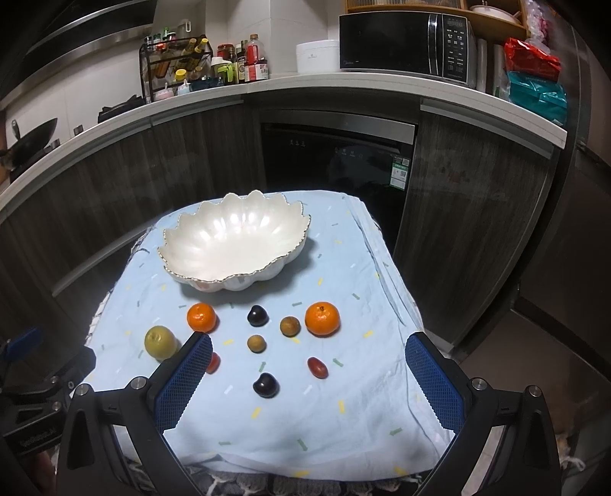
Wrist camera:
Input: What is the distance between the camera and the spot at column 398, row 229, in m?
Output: Roughly 0.610m from the viewpoint.
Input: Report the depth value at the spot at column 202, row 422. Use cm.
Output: Close to 20.8cm.
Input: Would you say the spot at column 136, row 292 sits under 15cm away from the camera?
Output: no
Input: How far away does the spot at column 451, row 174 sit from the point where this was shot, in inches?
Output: Estimated at 16.5in.
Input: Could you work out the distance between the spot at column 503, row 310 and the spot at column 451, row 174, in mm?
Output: roughly 327mm
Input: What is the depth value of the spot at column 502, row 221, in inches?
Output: 14.9in or so.
